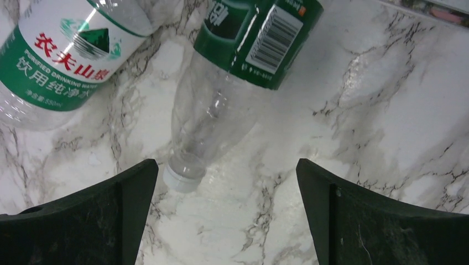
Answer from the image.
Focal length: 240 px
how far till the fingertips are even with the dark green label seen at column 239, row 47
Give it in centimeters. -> In the pointing direction, the distance still to close between the jaws and the dark green label seen at column 239, row 47 is 3.9 cm.
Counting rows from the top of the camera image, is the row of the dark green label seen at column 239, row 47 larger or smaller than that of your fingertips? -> The row number is smaller for the dark green label seen at column 239, row 47.
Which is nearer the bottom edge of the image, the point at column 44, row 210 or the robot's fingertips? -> The point at column 44, row 210 is closer to the bottom edge than the robot's fingertips.
